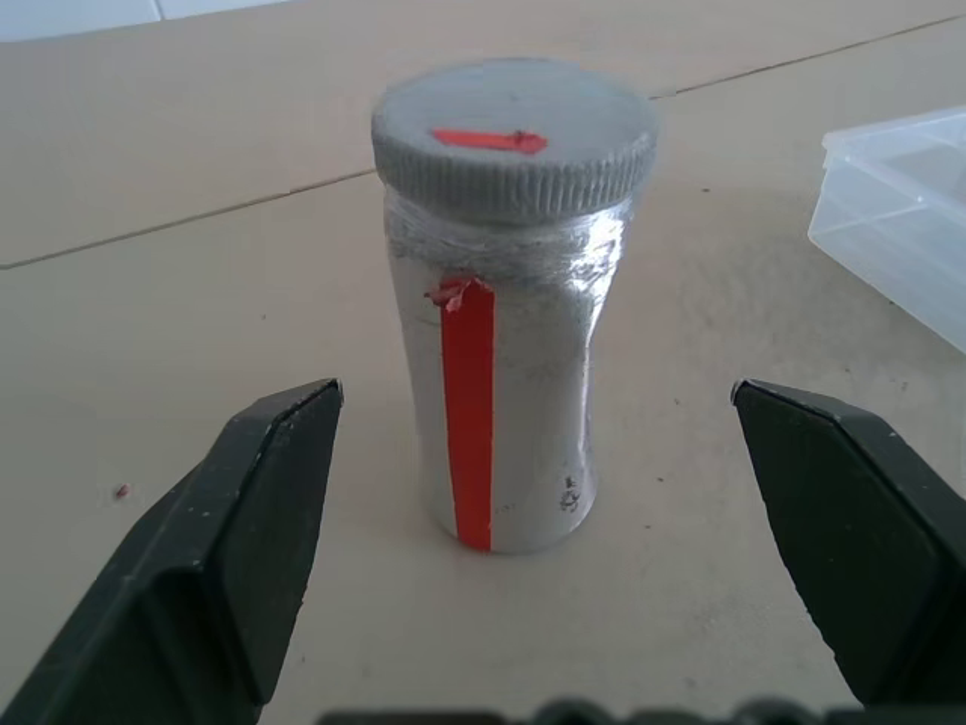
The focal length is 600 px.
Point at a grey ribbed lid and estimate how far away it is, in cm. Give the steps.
Position in the image: (598, 127)
Edge pixels: (373, 141), (655, 141)
Size in pixels = 655 − 373 = 282 px
Real size ≈ 4.4 cm
Distance = focal length × real size ÷ size in pixels = 600 × 4.4 ÷ 282 = 9.4 cm
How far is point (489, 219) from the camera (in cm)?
8.9
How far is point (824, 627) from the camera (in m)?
0.08
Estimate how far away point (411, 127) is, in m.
0.09
